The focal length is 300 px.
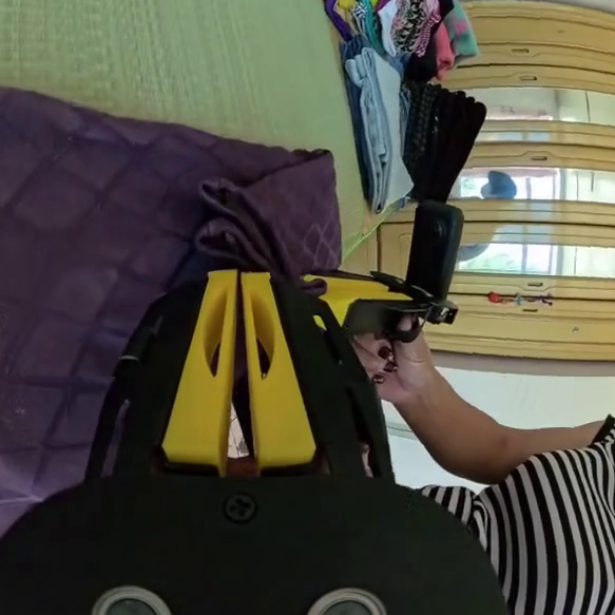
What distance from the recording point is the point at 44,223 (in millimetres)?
135

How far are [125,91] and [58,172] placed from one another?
0.441ft

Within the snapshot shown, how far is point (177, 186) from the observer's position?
23.3 cm

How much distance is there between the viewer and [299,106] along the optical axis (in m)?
0.51

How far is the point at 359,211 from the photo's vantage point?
86.8 cm

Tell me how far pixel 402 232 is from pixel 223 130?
1.88 metres

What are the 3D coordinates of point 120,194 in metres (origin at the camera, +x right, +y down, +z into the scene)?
(-0.140, -0.087, 0.186)

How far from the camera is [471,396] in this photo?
6.890 ft

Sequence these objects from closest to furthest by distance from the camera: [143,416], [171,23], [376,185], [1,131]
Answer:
1. [143,416]
2. [1,131]
3. [171,23]
4. [376,185]

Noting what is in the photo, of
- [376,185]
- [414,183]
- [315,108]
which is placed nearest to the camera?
[315,108]

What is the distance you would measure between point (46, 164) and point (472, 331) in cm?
244.1

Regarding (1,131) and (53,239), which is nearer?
(1,131)

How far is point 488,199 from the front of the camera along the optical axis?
1.69 m

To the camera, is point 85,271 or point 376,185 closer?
point 85,271

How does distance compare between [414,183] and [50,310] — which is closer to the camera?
[50,310]

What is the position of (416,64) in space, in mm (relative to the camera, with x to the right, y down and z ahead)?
(588, -1115, 1094)

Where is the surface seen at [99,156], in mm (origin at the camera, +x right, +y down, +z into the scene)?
(-146, -110, 160)

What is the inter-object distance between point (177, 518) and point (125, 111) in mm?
312

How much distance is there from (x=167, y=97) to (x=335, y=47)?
2.674 ft

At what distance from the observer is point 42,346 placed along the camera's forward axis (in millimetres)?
143

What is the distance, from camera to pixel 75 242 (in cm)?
16.0

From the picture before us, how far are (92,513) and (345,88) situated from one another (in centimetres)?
105.3

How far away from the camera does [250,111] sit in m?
0.38
